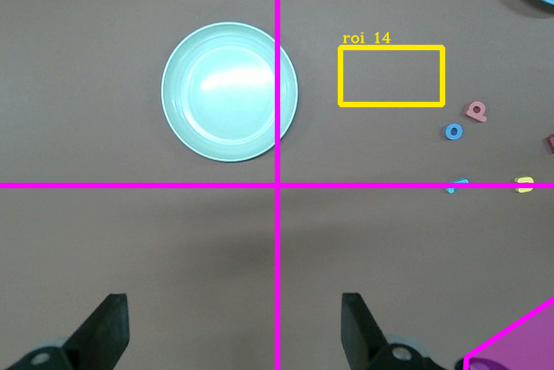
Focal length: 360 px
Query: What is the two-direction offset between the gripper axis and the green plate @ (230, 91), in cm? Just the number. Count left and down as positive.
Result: 3.2, -13.6
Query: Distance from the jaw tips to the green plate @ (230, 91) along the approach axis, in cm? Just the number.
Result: 38.9
